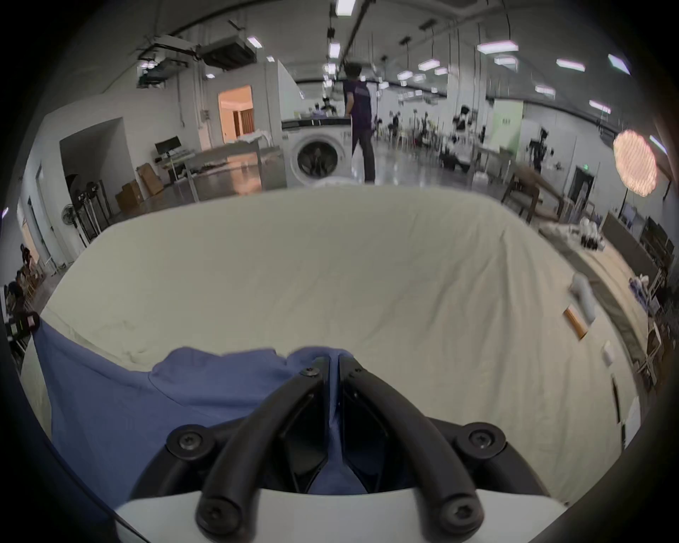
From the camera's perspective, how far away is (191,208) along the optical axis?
22.71 inches

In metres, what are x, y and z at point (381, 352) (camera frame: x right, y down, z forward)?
(0.047, 0.090, 0.211)

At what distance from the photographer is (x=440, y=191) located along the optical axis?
0.633 m

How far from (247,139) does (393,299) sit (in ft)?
5.316

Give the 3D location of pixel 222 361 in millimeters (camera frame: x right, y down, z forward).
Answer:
(-99, 75, 141)

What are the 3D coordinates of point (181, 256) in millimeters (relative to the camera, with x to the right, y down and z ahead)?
(-347, -33, 352)

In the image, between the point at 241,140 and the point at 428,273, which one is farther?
the point at 241,140

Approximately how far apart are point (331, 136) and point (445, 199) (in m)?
1.281

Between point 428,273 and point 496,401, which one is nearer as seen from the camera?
point 496,401

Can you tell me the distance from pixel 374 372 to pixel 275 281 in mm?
191

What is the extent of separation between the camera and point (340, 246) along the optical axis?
0.362m

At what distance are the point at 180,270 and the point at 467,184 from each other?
4.003 m

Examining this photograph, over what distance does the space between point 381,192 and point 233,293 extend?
508 millimetres

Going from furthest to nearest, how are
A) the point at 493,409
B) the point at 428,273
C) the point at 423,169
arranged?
the point at 423,169, the point at 428,273, the point at 493,409

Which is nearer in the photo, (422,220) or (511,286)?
(511,286)

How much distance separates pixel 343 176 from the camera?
1665 mm

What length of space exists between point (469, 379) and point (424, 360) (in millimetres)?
61

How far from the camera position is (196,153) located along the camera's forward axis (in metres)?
1.194

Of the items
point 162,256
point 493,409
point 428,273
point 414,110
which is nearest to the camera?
point 493,409

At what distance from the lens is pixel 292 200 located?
0.543m

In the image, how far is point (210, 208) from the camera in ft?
1.808

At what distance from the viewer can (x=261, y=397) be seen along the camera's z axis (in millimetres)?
119

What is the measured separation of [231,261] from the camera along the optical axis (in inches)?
13.14
